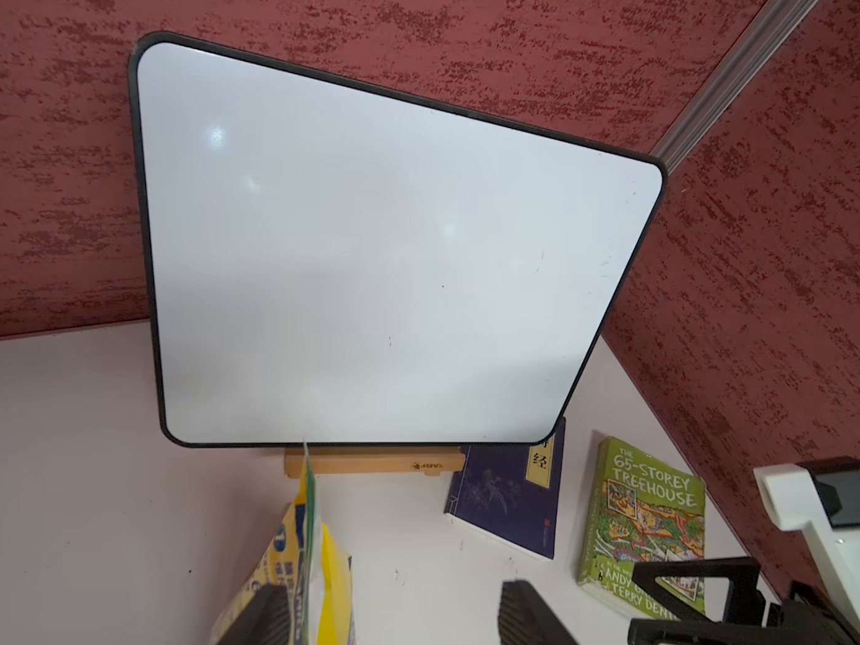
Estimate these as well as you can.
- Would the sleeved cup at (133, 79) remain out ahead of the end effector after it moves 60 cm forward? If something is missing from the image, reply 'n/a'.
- n/a
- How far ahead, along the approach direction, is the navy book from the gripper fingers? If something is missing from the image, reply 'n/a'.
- 30.6 cm
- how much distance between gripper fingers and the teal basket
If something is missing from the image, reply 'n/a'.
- n/a
